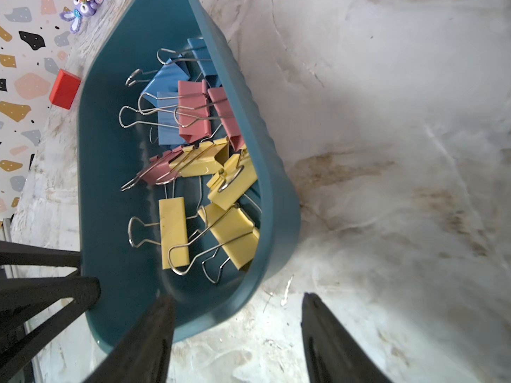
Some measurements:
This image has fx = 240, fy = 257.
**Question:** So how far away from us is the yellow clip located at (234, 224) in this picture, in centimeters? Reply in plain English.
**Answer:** Measured from the camera, the yellow clip located at (234, 224) is 16.2 centimeters away.

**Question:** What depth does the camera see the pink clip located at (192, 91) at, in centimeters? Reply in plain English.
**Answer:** The camera sees the pink clip located at (192, 91) at a depth of 19.9 centimeters.

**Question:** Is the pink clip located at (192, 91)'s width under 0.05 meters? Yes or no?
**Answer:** Yes.

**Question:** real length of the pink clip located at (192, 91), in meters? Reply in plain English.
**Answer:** The overall length of the pink clip located at (192, 91) works out to 0.047 meters.

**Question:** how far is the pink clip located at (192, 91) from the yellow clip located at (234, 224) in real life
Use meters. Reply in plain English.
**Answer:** Straight-line distance, the yellow clip located at (234, 224) to the pink clip located at (192, 91): 0.110 meters.

